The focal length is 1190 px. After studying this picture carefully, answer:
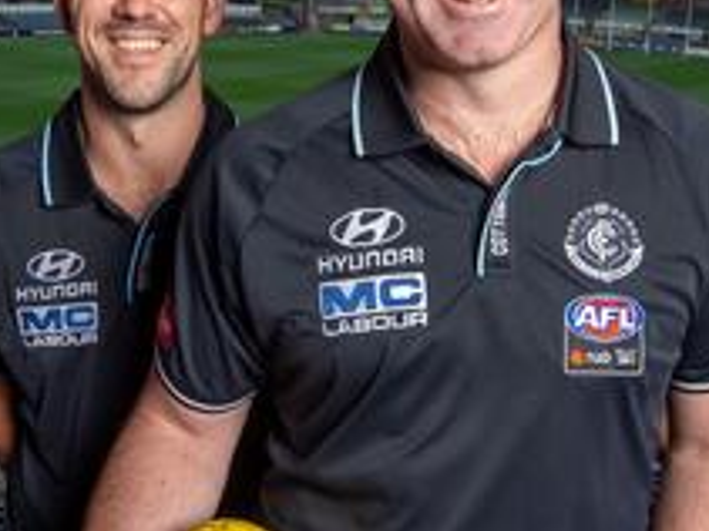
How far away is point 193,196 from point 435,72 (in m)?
0.43

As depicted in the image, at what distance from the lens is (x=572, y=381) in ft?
5.86

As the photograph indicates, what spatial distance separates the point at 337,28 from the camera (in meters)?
72.3

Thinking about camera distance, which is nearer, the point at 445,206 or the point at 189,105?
the point at 445,206

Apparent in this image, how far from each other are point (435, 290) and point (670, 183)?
40 cm

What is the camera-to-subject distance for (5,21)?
64.6 m

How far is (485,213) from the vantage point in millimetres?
1820

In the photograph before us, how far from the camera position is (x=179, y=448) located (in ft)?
6.38

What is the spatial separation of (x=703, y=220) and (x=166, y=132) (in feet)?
4.02

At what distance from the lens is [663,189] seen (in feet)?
6.03

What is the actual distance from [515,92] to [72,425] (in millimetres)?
1289

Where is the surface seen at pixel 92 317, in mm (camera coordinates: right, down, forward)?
(-569, 112, 2555)

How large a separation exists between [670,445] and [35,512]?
1.39 metres

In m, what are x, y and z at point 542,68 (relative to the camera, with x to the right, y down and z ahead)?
(0.29, -0.31, 1.87)

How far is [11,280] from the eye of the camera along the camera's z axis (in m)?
2.59

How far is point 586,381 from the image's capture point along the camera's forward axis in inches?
70.6

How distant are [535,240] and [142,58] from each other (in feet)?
3.53

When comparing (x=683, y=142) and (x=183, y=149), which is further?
(x=183, y=149)

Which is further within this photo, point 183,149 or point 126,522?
point 183,149

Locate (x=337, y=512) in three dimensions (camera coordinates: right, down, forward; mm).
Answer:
(-27, 382, 1850)

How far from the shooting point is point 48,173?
2.62m
